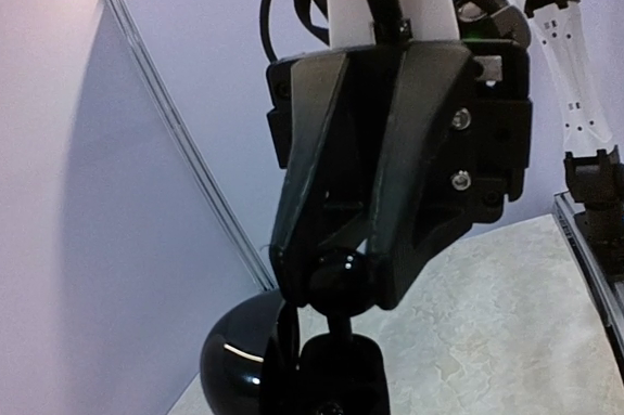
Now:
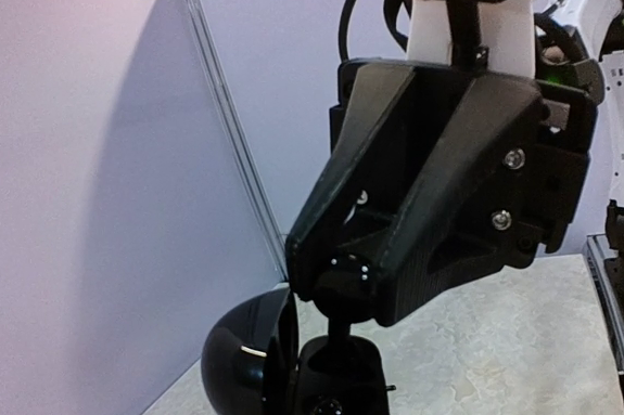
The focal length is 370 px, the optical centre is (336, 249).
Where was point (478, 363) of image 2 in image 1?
[460, 339]
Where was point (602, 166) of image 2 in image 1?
[553, 123]
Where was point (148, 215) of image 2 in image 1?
[118, 249]
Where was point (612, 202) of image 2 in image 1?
[568, 154]
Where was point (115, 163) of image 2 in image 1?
[78, 203]
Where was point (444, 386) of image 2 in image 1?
[429, 367]
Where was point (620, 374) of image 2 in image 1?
[606, 326]
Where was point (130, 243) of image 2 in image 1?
[105, 279]
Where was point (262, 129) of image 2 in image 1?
[217, 146]
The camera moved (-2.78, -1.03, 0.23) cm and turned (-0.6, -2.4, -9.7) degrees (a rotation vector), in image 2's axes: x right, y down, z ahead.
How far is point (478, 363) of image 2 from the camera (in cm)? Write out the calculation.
Match in image 1: (460, 339)
Lens distortion: too large to triangulate
Depth by eye ≈ 44.4 cm
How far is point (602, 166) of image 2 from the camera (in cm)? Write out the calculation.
Match in image 1: (553, 123)
Lens distortion: too large to triangulate
Depth by eye ≈ 56.3 cm
